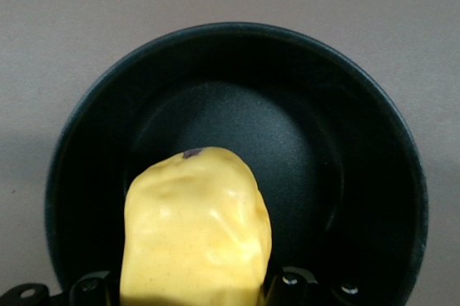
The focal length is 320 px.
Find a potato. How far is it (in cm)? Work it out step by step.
Pixel: (197, 241)
Edge pixels: (125, 239), (271, 239)
Span in pixels = 271 - 125 = 146 px
Actual span: about 5.2 cm
Distance = focal length * actual span / span in pixels = 320 * 5.2 / 146 = 11.4 cm
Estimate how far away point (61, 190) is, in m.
0.158
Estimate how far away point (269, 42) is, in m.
0.146
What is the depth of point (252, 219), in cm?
11.1
